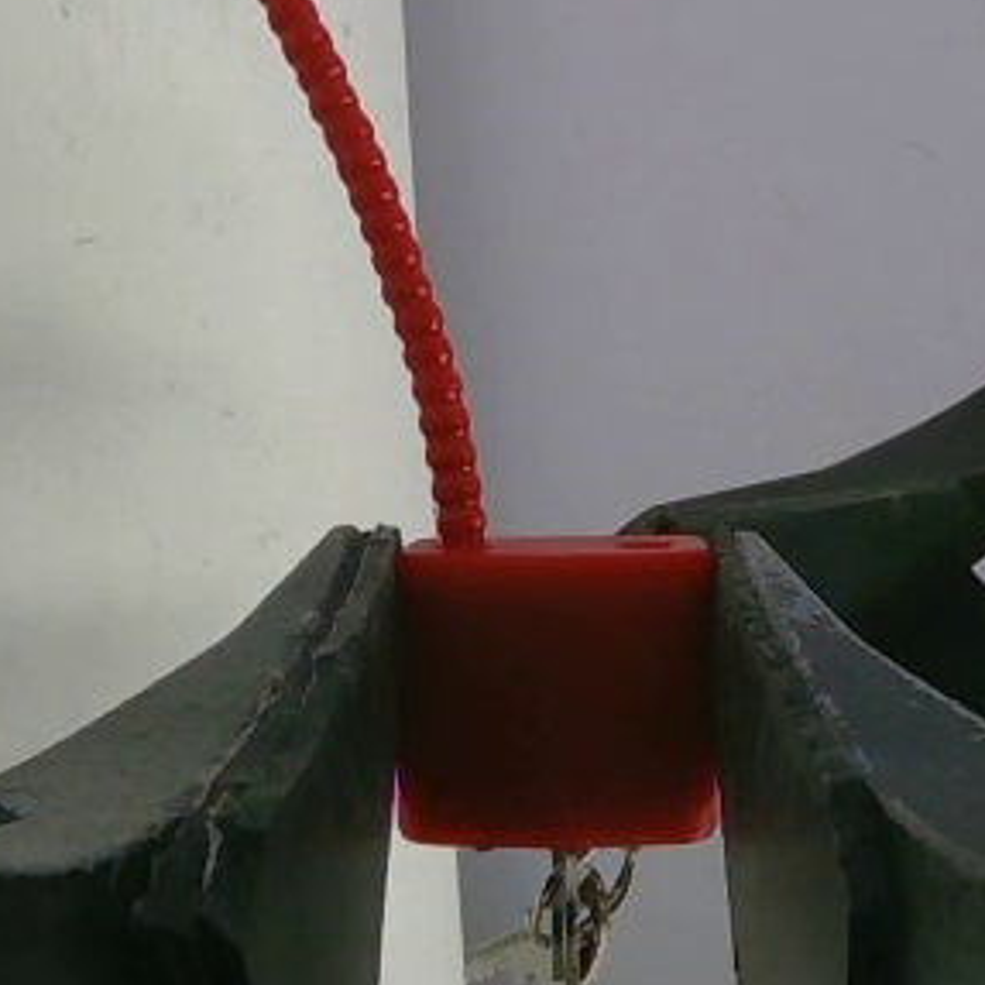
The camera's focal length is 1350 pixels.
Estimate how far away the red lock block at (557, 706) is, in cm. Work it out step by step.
Actual span ≈ 3.2 cm
Edge pixels: (557, 540), (557, 849)
Apparent span = 849 - 540 = 309 px
Distance from the camera = focal length × actual span / apparent span = 1350 × 3.2 / 309 = 14.0 cm
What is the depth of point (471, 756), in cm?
13.9
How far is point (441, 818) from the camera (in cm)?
14.0
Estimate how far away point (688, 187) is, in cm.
67.3
